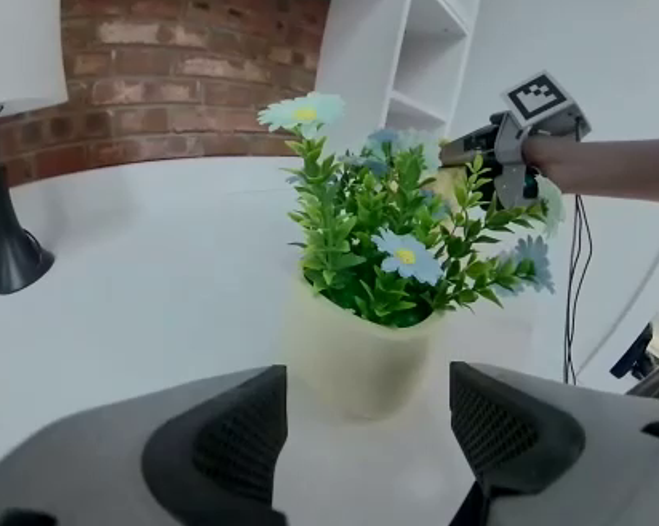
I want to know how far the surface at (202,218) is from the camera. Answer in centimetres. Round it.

40 centimetres.

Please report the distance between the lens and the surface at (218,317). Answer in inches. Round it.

9 inches.

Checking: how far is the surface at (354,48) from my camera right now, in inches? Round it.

15 inches.

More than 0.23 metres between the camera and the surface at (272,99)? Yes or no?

Yes.

